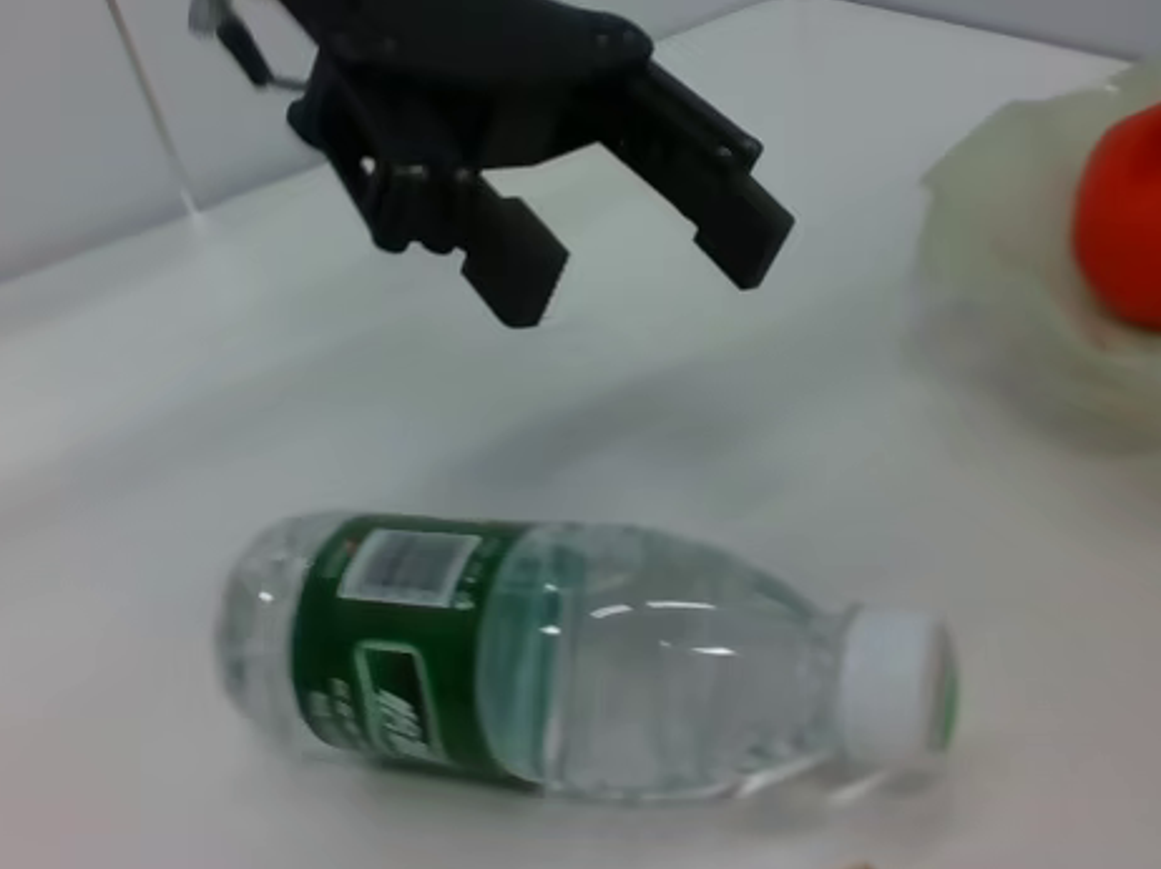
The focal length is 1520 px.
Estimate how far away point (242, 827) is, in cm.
38.6
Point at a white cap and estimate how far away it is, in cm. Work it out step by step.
Location: (898, 676)
Endpoints: (897, 611), (897, 767)
Size in the image = 767 - 611 = 156 px
True size: about 3.2 cm
Depth = focal length * true size / size in the image = 1520 * 3.2 / 156 = 31.2 cm
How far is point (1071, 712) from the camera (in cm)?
34.9
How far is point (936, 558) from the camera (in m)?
0.414
